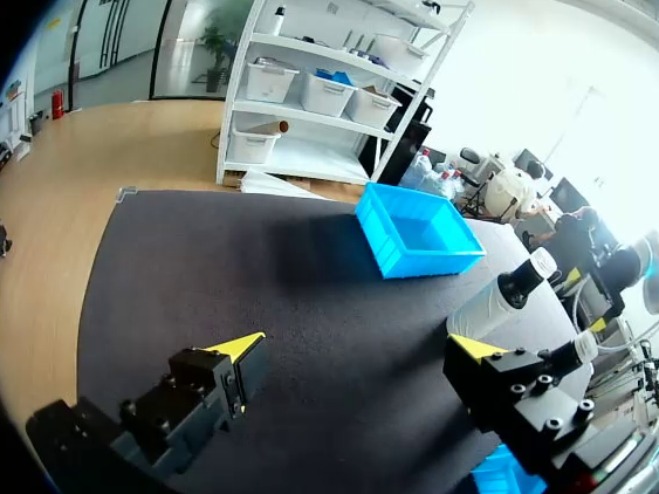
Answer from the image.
depth check: the spot at pixel (262, 76) vs the spot at pixel (448, 142), which is farther the spot at pixel (448, 142)
depth check: the spot at pixel (249, 52) vs the spot at pixel (413, 159), which is farther the spot at pixel (413, 159)
depth check: the spot at pixel (335, 155) vs the spot at pixel (475, 259), which is farther the spot at pixel (335, 155)
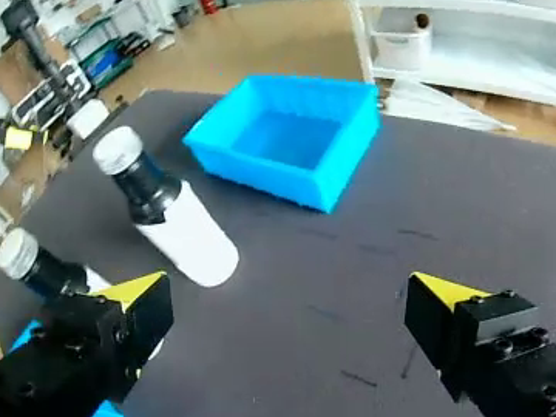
depth check: the spot at pixel (252, 87) vs the spot at pixel (487, 113), which is farther the spot at pixel (487, 113)
depth check: the spot at pixel (391, 110) vs the spot at pixel (132, 57), which is farther the spot at pixel (132, 57)
depth check: the spot at pixel (405, 67) vs the spot at pixel (278, 365), which is farther the spot at pixel (405, 67)
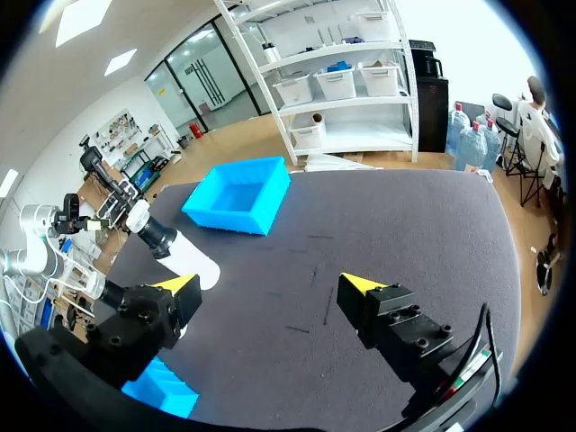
depth check: the spot at pixel (325, 74) vs the spot at pixel (362, 269), which is farther the spot at pixel (325, 74)
depth check: the spot at pixel (189, 145) vs the spot at pixel (158, 288), which is farther the spot at pixel (189, 145)
depth check: the spot at pixel (160, 123) vs the spot at pixel (255, 266), which is farther the spot at pixel (160, 123)
